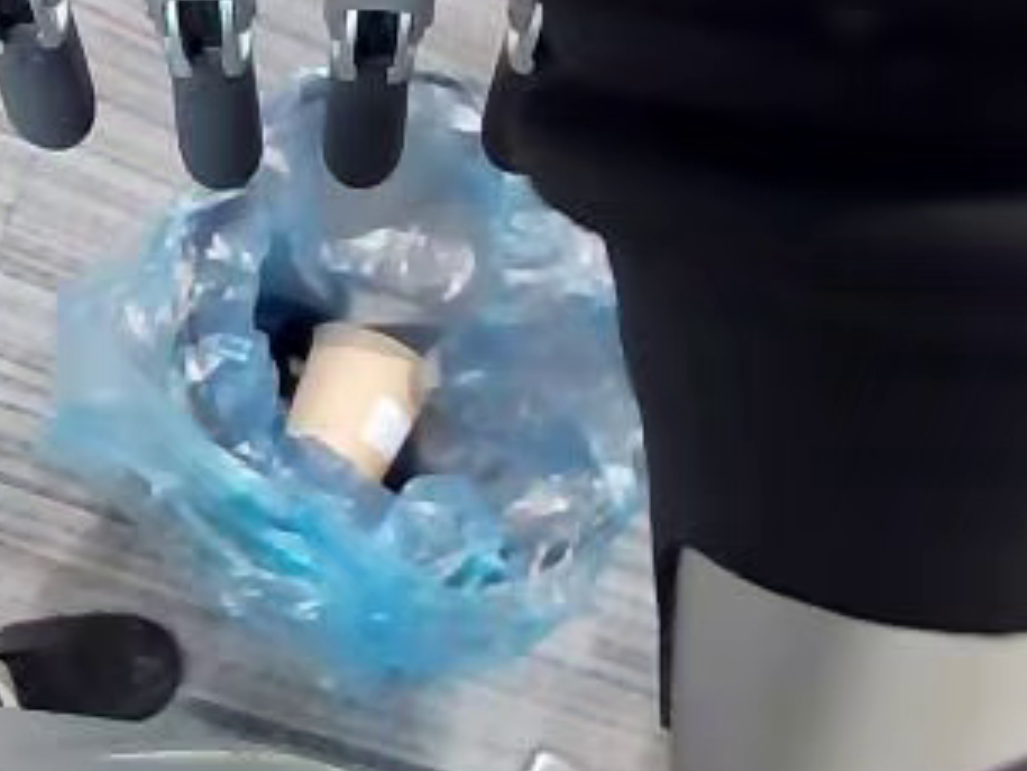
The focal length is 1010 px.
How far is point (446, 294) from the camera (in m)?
0.49
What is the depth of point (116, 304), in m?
0.36
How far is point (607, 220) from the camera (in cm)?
6.2
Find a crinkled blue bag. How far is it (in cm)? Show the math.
Position in the image: (442, 574)
Endpoints: (191, 200), (564, 616)
Size in pixels = sqrt((564 - 191)^2 + (616 - 200)^2) = 559 px
Actual size ≈ 21.0 cm
Distance = focal length * actual size / size in pixels = 1010 * 21.0 / 559 = 37.9 cm
